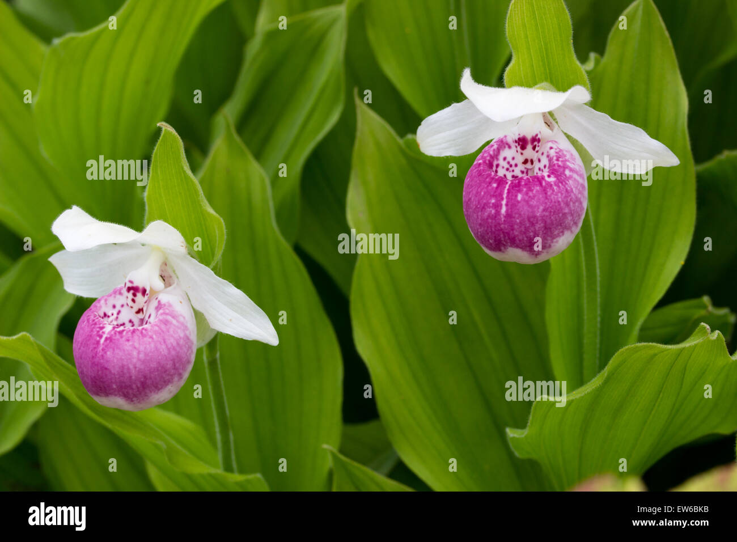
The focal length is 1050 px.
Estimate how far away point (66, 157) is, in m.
0.458
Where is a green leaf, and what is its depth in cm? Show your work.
Position in the image: (424, 321)
Edges: (360, 102), (486, 489)
Size in the image = sqrt((486 - 360)^2 + (489 - 102)^2) = 407 px
Physical size ≈ 15.3 cm
Distance from the camera = focal length * physical size / size in the image = 1050 * 15.3 / 407 = 39.5 cm
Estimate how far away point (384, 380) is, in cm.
38.4
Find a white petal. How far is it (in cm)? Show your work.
Position in the image: (110, 232)
Edges: (51, 226), (183, 240)
Size in the image = sqrt((183 - 51)^2 + (240 - 226)^2) = 133 px
Physical size ≈ 4.0 cm
Distance from the camera = focal length * physical size / size in the image = 1050 * 4.0 / 133 = 31.6 cm
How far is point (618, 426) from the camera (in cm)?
34.6
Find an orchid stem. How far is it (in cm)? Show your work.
Position in the image: (219, 406)
Edges: (213, 337), (229, 471)
Size in the image = sqrt((229 - 213)^2 + (471 - 337)^2) = 135 px
Physical size ≈ 4.5 cm
Distance from the camera = focal length * physical size / size in the image = 1050 * 4.5 / 135 = 35.0 cm
